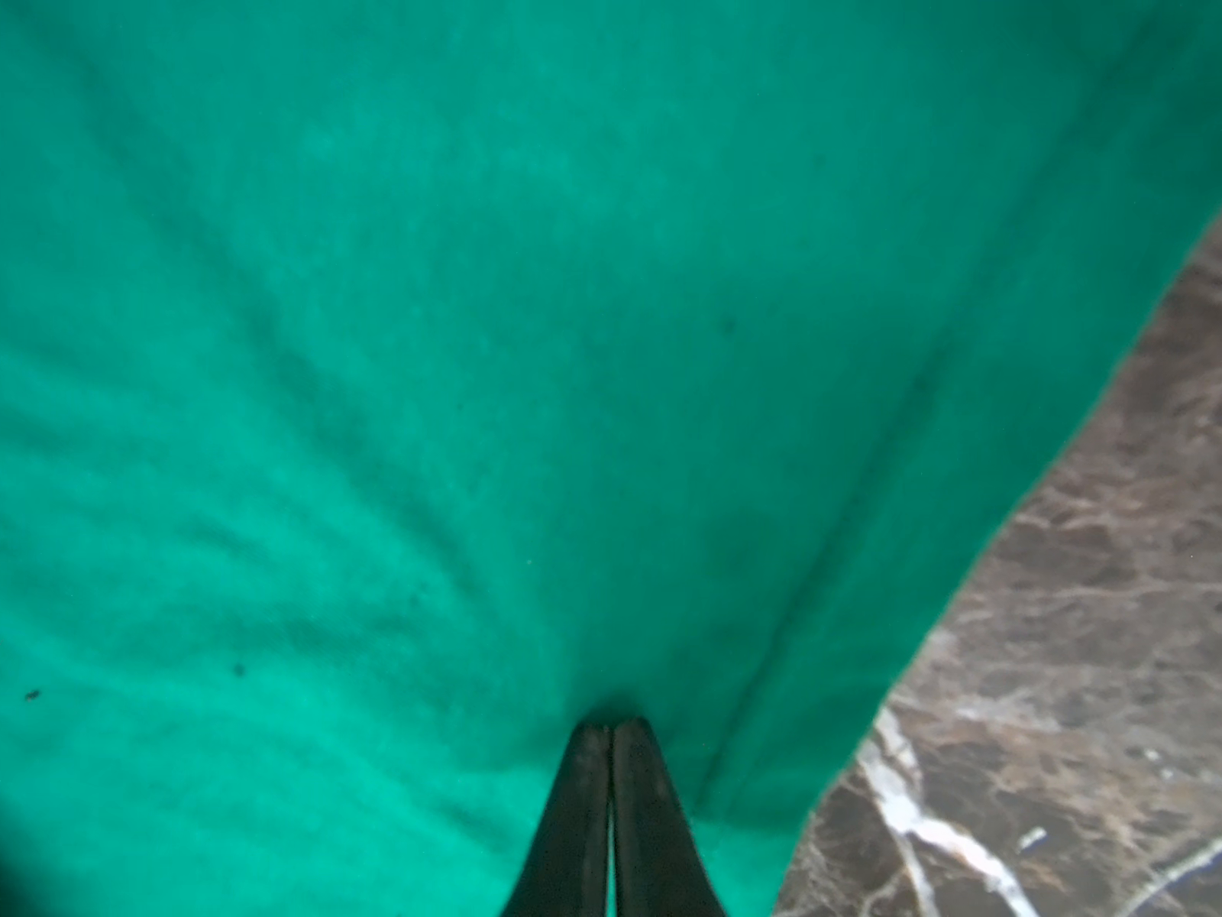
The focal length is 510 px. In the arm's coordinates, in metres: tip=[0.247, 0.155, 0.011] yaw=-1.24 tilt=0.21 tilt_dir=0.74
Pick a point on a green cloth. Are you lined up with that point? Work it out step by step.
Green cloth: at (471, 371)
Spot straight below the gripper: (612, 748)
Offset right in the image ≈ -0.021 m
Offset up in the image ≈ 0.065 m
Image right, in the arm's axes = (cos(yaw), sin(yaw)) = (cos(-1.24), sin(-1.24)) = (0.325, -0.946)
Image up, in the arm's axes = (-sin(yaw), cos(yaw)) = (0.946, 0.325)
Move = offset right · image right + offset up · image up = -0.021 · (0.325, -0.946) + 0.065 · (0.946, 0.325) = (0.055, 0.041) m
Goal = tip + move = (0.247, 0.155) + (0.055, 0.041) = (0.302, 0.196) m
Distance to move = √(0.055² + 0.041²) = 0.069 m
Lined up (within 0.02 m)? 0.069 ≥ 0.02, so no
